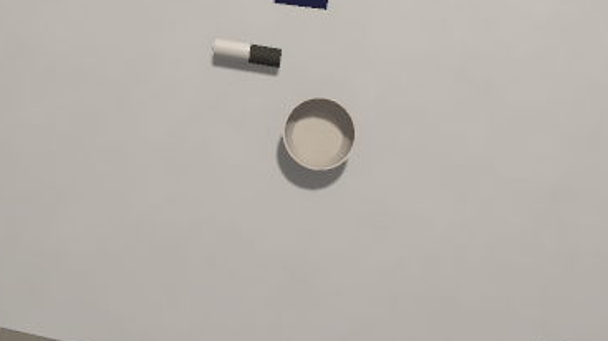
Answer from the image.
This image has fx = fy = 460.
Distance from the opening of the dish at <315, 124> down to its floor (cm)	2.4
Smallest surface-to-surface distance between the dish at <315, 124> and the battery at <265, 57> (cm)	4.5
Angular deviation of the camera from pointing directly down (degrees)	6
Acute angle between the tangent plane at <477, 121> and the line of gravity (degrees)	90
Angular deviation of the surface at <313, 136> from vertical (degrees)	90
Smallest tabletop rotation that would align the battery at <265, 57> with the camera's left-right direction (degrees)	8
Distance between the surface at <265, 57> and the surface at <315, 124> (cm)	8.2
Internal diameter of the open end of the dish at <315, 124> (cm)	6.7
